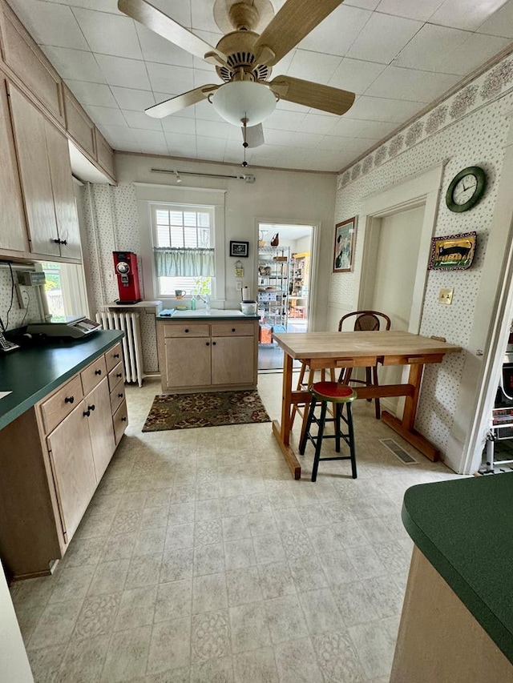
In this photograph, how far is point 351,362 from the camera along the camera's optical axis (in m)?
1.91

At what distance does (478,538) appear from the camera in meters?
0.49

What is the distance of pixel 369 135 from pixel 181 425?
10.9 ft

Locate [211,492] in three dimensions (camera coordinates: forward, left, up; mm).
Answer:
(1795, 297, -995)

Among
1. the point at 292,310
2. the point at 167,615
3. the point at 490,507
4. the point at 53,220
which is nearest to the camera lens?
the point at 490,507

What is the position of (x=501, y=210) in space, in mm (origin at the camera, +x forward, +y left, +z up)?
(1680, -1505, 803)

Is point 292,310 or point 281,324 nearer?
point 281,324

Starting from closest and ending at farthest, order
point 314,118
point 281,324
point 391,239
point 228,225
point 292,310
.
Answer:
point 314,118 < point 391,239 < point 228,225 < point 281,324 < point 292,310

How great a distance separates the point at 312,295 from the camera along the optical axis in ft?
12.7

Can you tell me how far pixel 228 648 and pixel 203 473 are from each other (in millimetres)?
983

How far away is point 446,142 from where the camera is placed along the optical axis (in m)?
2.05

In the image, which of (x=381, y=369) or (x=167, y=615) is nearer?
(x=167, y=615)

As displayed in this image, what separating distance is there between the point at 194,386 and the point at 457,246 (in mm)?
2758

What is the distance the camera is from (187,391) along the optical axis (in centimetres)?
322

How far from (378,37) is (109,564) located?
3184 mm

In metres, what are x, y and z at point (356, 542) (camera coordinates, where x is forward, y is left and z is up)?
(1.47, -0.54, -1.08)

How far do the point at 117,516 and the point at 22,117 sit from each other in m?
2.32

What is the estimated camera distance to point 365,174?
3006mm

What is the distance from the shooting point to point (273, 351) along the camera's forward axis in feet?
17.1

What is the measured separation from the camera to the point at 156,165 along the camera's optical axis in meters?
3.18

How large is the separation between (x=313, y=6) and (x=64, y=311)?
3138 millimetres

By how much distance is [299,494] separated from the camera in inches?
70.4

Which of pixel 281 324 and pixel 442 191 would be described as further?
pixel 281 324
